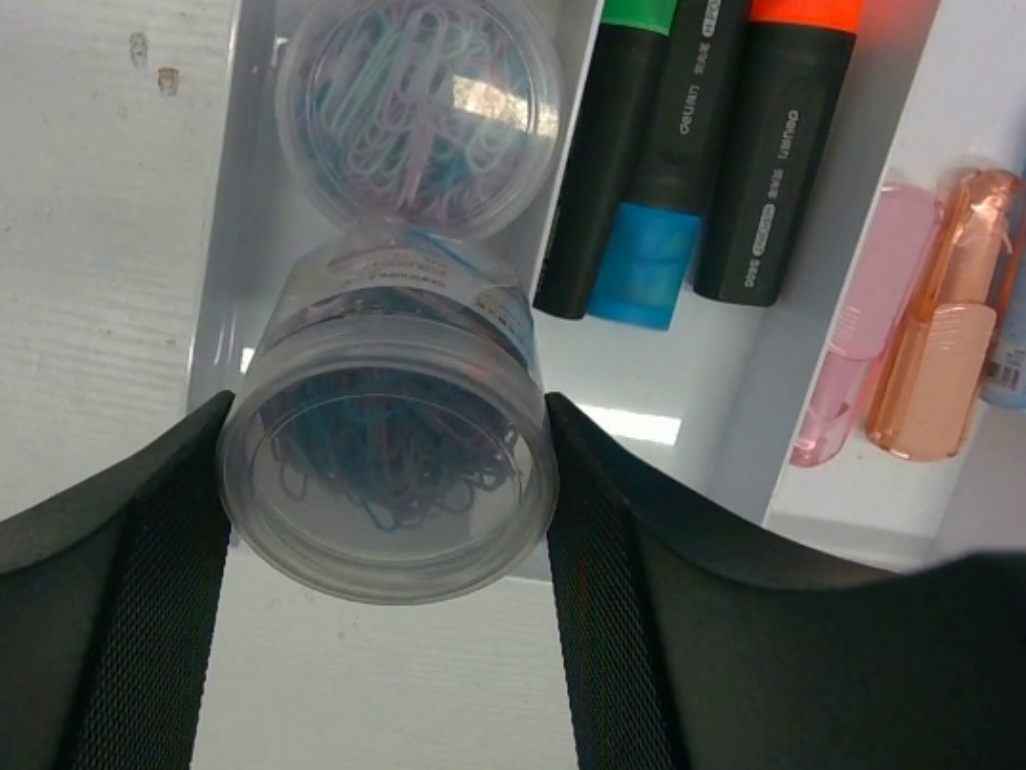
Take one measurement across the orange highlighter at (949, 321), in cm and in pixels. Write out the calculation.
True size ~ 8.4 cm
Edge pixels: (907, 457), (996, 170)
Apparent size = sqrt((996 - 907)**2 + (457 - 170)**2) = 300 px
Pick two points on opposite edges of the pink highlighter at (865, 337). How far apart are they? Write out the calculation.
True size ~ 8.2 cm
Edge pixels: (824, 460), (917, 187)
Apparent size = sqrt((917 - 824)**2 + (460 - 187)**2) = 288 px
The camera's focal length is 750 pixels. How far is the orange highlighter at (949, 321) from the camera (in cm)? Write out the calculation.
Depth = focal length * true size / apparent size = 750 * 8.4 / 300 = 21.0 cm
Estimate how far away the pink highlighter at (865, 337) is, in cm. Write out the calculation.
Depth = focal length * true size / apparent size = 750 * 8.2 / 288 = 21.4 cm
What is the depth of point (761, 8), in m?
0.185
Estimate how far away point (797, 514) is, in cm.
23.6
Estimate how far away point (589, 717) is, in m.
0.100
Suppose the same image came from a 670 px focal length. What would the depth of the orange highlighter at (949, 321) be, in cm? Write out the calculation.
Depth = focal length * true size / apparent size = 670 * 8.4 / 300 = 18.8 cm
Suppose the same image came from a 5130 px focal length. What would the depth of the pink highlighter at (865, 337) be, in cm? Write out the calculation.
Depth = focal length * true size / apparent size = 5130 * 8.2 / 288 = 146.1 cm
